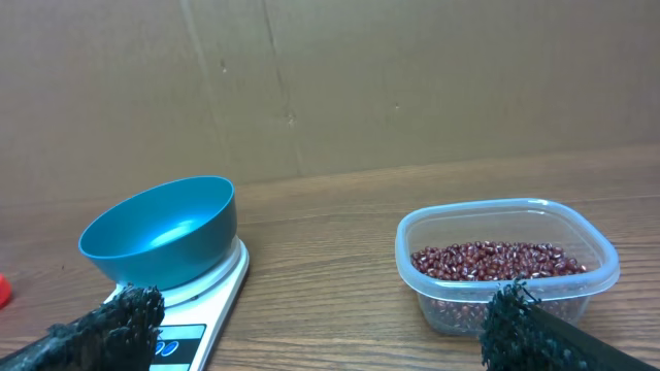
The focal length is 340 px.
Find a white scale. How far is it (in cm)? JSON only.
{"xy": [200, 300], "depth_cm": 34.8}
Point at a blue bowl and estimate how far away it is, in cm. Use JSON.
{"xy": [175, 245], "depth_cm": 31.4}
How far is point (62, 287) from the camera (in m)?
0.459
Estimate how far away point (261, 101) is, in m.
0.603
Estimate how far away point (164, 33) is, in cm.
57.6
